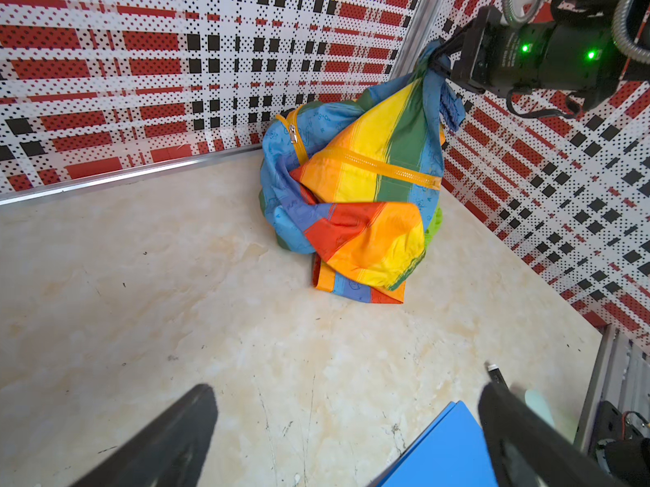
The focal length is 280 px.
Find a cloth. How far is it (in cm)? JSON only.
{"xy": [354, 167], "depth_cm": 39.0}
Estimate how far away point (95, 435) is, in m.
0.263
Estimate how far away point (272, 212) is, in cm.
41.3
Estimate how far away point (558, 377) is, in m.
0.478
